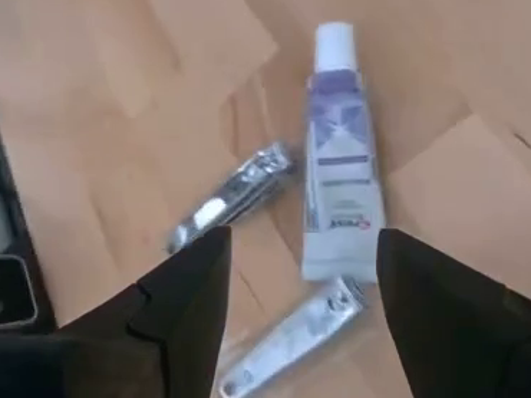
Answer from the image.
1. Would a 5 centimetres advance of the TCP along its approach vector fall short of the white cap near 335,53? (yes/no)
yes
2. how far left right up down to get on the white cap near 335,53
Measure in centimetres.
Adjust 1.5 centimetres right and 3.3 centimetres up.
